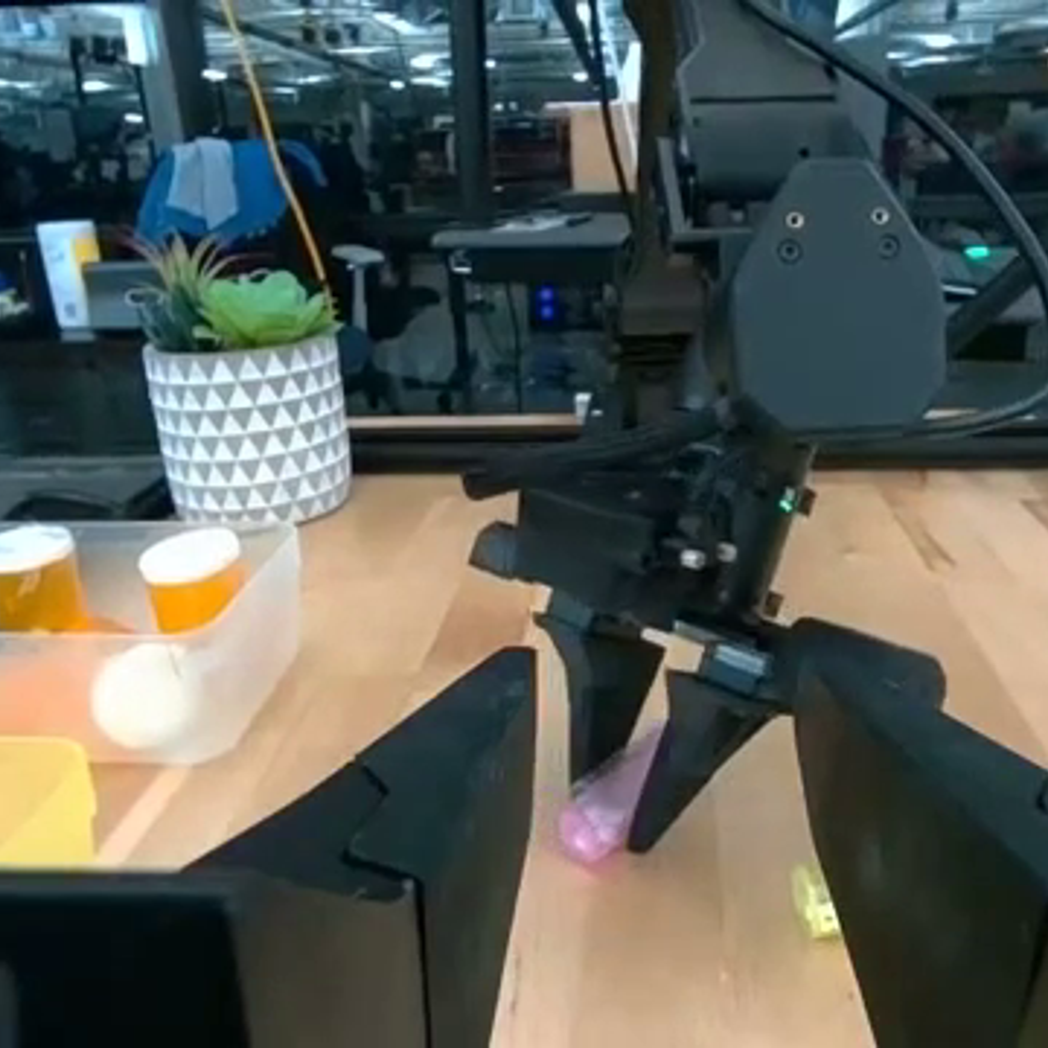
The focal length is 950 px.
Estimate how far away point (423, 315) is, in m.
3.292
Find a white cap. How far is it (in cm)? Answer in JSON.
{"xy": [190, 554], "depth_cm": 45.1}
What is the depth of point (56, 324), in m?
1.991
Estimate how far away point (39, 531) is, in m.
0.487
